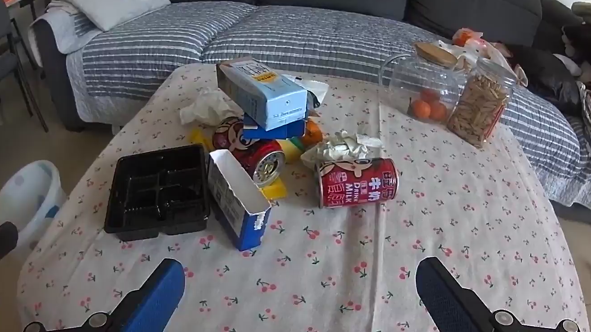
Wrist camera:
How far is the black tray seen at (159,191) from me, looking through this camera? In centimeters, please.
Answer:
About 27.3 cm
Estimate the camera's range to the red can seen at (359,182). In centimeters, please.
Answer:
About 28.2 cm
depth of the blue carton seen at (237,207)
In centimeters, please.
Answer:
About 23.9 cm
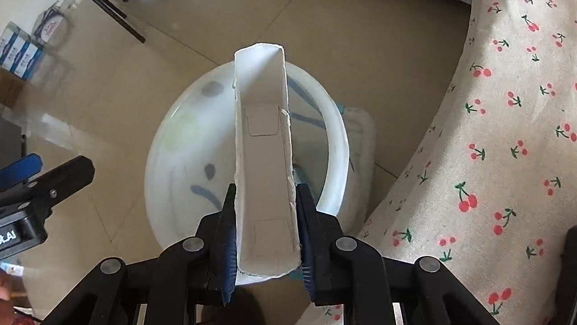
How far is the bin seen at (177,138) from me, looking through this camera? In centimeters, please.
Answer:
About 26.9 cm
Estimate the camera's range to the open white carton box seen at (262,160). In centimeters, please.
Answer:
About 10.9 cm
